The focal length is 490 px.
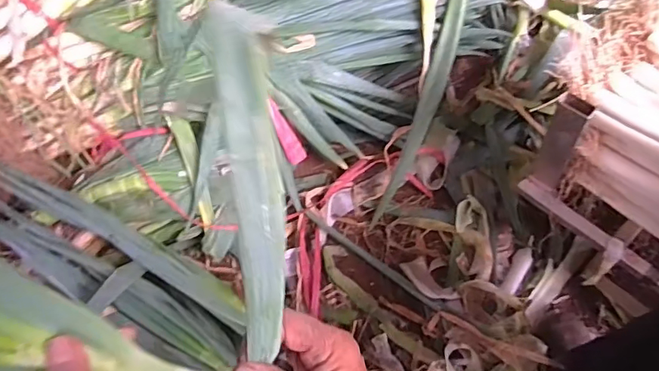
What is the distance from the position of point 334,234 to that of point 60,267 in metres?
0.483

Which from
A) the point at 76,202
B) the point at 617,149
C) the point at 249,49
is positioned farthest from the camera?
the point at 76,202

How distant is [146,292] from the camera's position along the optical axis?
0.836 metres

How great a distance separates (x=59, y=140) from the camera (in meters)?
0.962

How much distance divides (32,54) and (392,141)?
692mm

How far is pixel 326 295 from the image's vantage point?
33.59 inches

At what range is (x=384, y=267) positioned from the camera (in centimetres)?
86.6

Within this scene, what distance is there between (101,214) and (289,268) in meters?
0.343

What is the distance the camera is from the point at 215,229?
91.1cm

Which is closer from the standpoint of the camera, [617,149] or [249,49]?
[249,49]

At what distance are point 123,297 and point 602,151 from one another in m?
0.762

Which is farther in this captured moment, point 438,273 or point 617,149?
point 438,273

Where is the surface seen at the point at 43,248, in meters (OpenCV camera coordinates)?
(-0.504, 0.111, 0.881)

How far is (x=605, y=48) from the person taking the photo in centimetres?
59.5

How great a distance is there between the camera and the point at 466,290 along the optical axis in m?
0.805

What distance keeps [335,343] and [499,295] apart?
1.818 feet

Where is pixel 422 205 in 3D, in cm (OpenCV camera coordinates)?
(17.5, 3.7, 90.8)

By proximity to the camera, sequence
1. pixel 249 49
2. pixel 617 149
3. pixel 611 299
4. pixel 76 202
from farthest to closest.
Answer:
pixel 76 202 > pixel 611 299 > pixel 617 149 > pixel 249 49

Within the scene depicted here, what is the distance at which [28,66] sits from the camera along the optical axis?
3.093ft

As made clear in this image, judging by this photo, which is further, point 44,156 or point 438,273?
point 44,156

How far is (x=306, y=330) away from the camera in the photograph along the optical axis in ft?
1.051

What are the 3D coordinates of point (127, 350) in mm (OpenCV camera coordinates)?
(-130, 106, 318)

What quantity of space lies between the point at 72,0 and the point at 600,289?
1.059 metres
